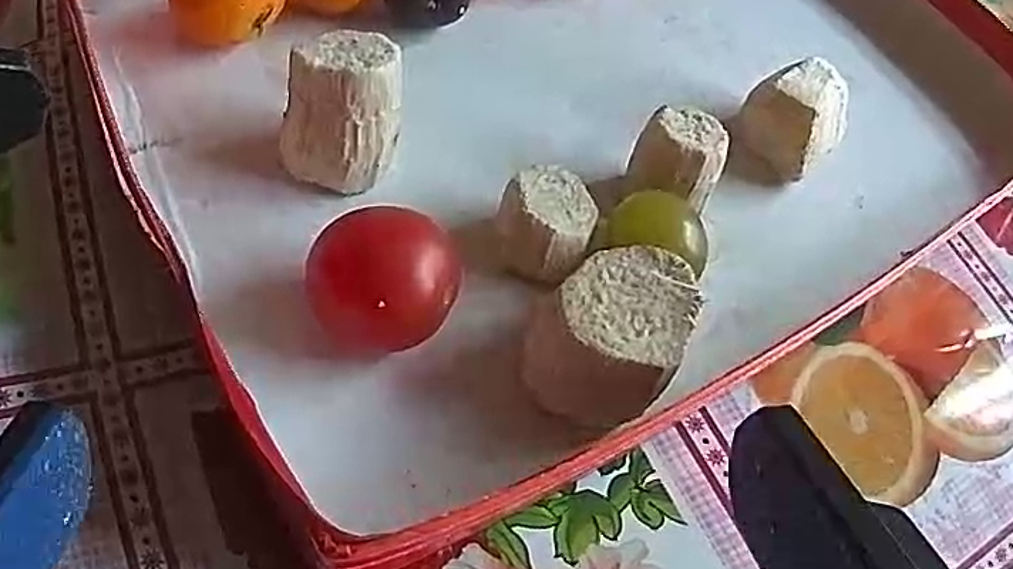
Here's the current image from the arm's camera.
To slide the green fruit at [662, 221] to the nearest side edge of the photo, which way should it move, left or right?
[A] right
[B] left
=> [A] right
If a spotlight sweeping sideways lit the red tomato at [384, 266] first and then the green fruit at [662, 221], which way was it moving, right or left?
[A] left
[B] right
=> [B] right
